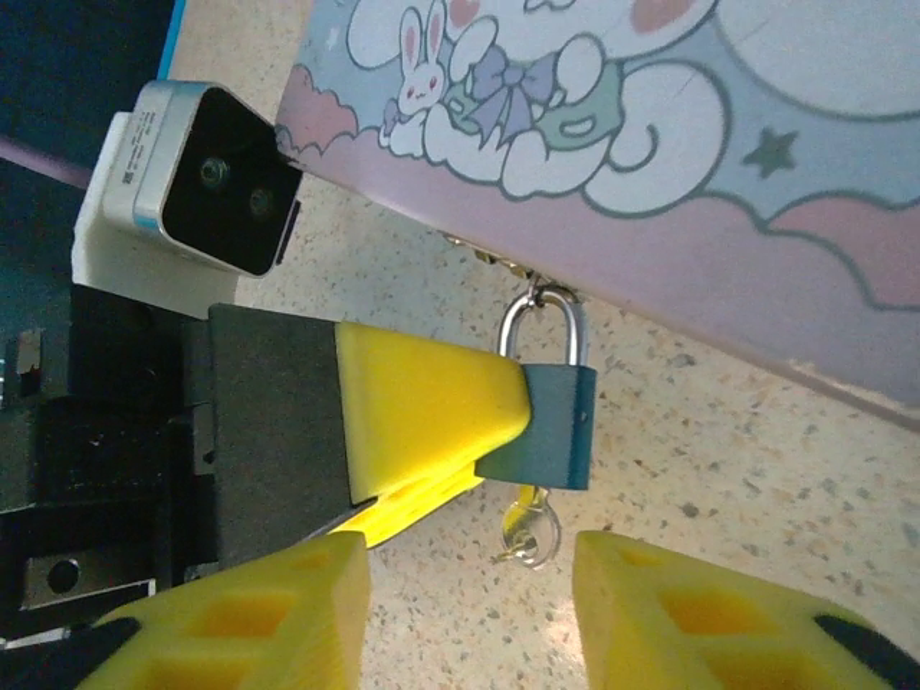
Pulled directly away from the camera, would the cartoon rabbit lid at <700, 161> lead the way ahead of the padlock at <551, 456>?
no

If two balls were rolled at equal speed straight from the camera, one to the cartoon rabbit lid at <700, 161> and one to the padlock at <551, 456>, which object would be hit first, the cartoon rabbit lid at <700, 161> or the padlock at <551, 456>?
the cartoon rabbit lid

